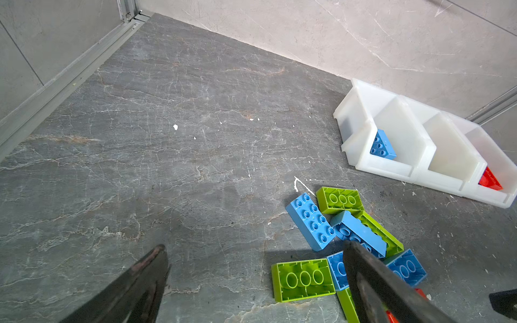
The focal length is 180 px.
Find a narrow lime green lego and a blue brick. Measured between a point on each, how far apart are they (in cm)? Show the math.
Narrow lime green lego: at (302, 279), depth ≈ 20.1 cm
Blue brick: at (318, 232), depth ≈ 23.1 cm
Offset in the image plane ≈ 4.6 cm
Depth offset = 23.1 − 20.1 = 3.0 cm
Total distance = √(offset in the image plane² + depth offset²) = √(4.6² + 3.0²) = 5.5 cm
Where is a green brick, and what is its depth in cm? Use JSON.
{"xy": [336, 200], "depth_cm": 26.4}
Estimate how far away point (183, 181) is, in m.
0.24
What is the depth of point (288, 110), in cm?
38.5
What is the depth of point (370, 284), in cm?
6.5
